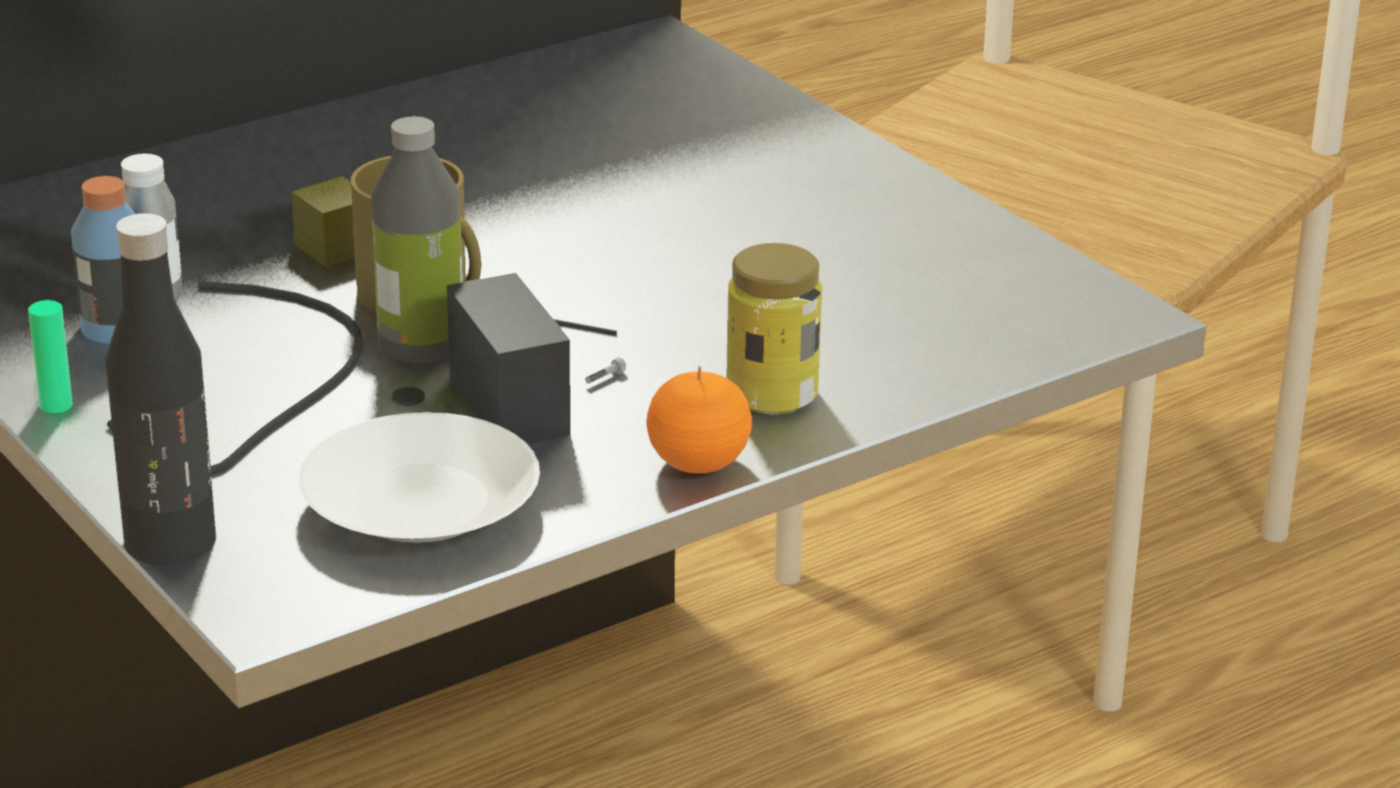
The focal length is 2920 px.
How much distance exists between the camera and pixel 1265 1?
176.02 inches

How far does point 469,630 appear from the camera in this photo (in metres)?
2.88

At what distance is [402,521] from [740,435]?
23.4 centimetres

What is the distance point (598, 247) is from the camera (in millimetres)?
2284

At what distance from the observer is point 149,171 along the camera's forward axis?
2144mm

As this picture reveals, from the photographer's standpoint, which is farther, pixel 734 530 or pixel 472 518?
pixel 734 530

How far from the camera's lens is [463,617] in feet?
6.16

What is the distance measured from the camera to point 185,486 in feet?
6.11

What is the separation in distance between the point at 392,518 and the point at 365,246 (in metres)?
0.31

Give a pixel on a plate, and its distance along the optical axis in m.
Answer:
(419, 476), 1.977 m

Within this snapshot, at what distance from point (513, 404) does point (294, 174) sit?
476 mm

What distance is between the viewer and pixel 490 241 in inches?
90.19

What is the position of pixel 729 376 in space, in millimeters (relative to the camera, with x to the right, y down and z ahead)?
(21, -12, 2066)

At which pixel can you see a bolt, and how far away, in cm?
(615, 367), 210.4 cm

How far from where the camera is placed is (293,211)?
2265 mm

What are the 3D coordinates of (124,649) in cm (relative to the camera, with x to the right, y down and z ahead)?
(-52.1, 23.1, 263.9)

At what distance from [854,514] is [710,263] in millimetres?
959

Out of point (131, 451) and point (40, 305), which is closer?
point (131, 451)
